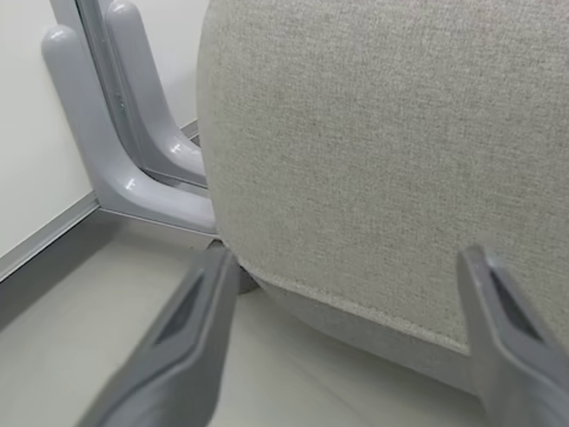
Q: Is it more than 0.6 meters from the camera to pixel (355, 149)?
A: No
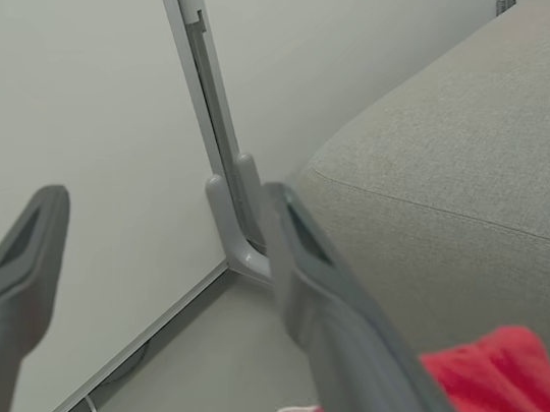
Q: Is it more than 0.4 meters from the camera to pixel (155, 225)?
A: Yes
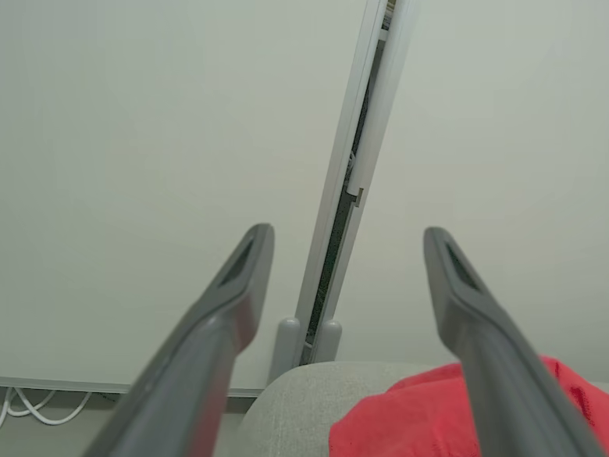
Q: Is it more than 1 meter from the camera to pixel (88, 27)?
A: No
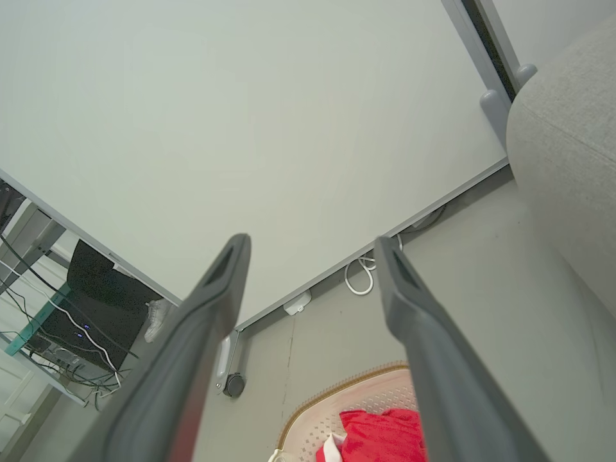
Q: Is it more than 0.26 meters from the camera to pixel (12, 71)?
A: Yes
